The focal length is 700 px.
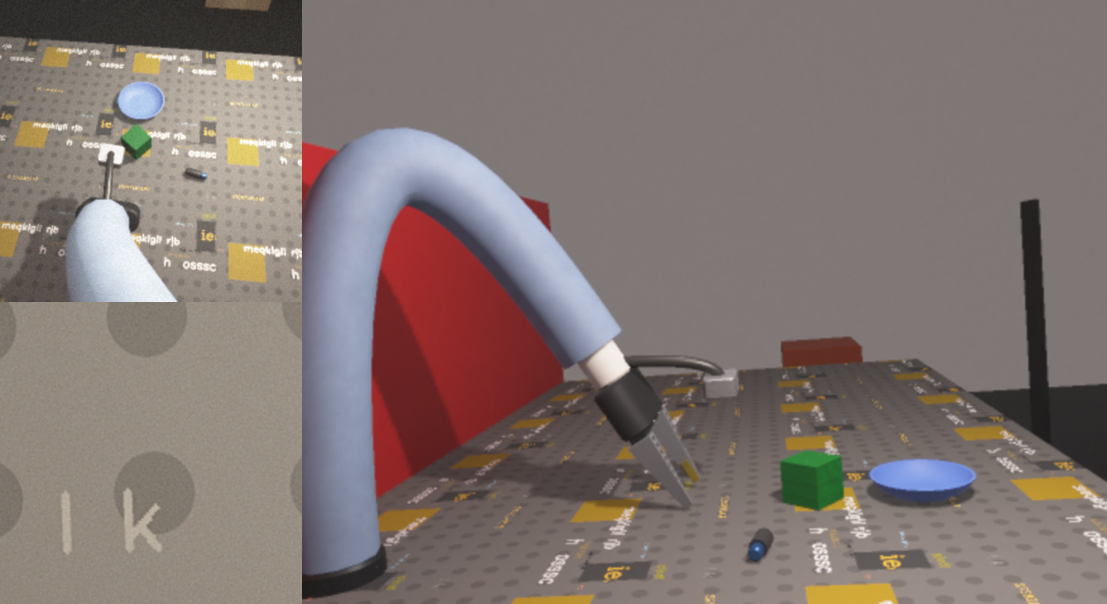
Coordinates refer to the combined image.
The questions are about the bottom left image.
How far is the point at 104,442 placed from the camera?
0.415 ft

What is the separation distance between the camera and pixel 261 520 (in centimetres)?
11.9

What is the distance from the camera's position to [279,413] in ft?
0.387

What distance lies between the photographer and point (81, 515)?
12.8cm

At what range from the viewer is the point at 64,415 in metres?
0.129
